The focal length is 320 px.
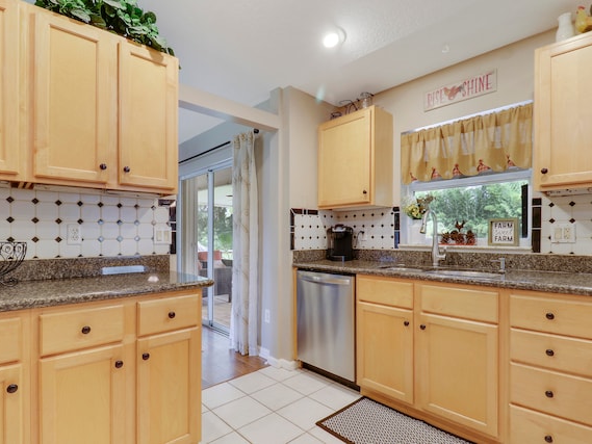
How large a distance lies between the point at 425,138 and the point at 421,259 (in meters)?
1.02

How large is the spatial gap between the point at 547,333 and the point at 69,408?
220 centimetres

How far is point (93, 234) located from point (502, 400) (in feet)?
8.18

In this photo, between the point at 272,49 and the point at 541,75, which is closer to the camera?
the point at 541,75

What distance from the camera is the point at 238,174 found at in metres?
3.34

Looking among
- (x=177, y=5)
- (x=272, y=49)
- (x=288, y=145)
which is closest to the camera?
(x=177, y=5)

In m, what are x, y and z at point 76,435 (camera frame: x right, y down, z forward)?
(-0.92, 0.89, 1.33)

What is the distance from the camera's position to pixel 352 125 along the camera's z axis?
282 centimetres

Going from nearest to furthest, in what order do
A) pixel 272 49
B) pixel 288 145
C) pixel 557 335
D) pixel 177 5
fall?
pixel 557 335 < pixel 177 5 < pixel 272 49 < pixel 288 145

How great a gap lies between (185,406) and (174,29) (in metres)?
2.24

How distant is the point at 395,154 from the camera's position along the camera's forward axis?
2.91 m

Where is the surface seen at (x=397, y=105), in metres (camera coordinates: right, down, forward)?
(0.92, -1.05, 2.89)

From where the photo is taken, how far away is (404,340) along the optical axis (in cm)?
210

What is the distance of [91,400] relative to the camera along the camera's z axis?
4.49 ft

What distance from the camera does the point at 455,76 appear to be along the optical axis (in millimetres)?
2550

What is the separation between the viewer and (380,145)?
2.77 metres

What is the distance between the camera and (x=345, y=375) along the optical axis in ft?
7.99

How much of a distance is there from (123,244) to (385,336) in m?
1.84

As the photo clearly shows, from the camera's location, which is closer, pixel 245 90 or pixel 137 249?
pixel 137 249

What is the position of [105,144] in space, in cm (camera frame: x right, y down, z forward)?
(-101, -41, 168)

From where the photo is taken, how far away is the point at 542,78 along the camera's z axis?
74.7 inches

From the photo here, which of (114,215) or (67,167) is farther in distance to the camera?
(114,215)

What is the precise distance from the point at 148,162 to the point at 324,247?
1851 mm
